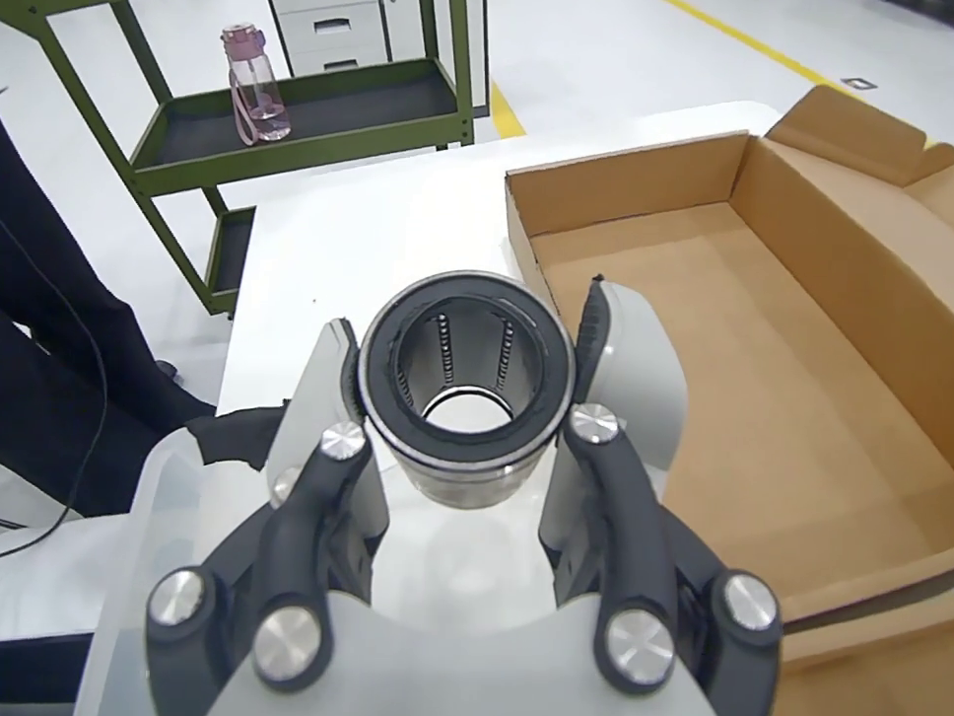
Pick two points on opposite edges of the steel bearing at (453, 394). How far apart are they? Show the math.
Physical size ≈ 4.6 cm
Edges: (385, 440), (558, 325)
Size in the image = sqrt((558 - 385)^2 + (440 - 325)^2) = 208 px
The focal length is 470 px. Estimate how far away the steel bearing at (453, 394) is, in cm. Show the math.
Depth = focal length * physical size / size in the image = 470 * 4.6 / 208 = 10.4 cm
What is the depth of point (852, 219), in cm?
29.2
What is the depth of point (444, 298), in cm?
11.5
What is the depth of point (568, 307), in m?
0.355
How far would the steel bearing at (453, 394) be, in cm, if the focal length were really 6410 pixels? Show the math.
Depth = focal length * physical size / size in the image = 6410 * 4.6 / 208 = 141.8 cm
